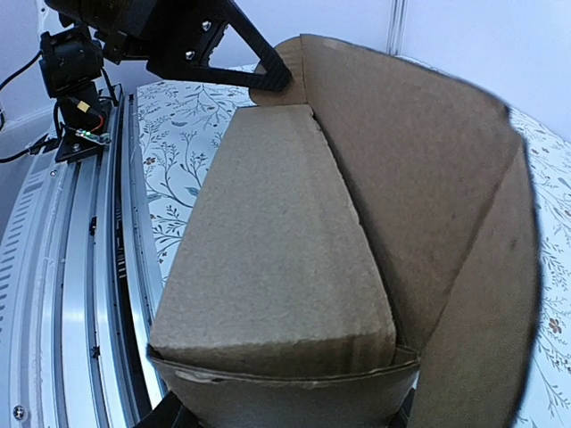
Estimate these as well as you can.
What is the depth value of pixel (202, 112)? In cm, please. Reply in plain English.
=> Pixel (202, 112) sits 40.3 centimeters from the camera.
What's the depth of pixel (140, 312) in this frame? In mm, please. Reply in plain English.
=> From the lens, pixel (140, 312) is about 184 millimeters away.
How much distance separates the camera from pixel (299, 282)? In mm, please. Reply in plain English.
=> Pixel (299, 282) sits 64 millimeters from the camera.
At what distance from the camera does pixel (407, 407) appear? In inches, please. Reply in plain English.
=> Pixel (407, 407) is at a depth of 2.4 inches.
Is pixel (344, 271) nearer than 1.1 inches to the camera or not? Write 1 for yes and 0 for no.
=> 0
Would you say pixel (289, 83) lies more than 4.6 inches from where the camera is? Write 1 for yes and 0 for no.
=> 1
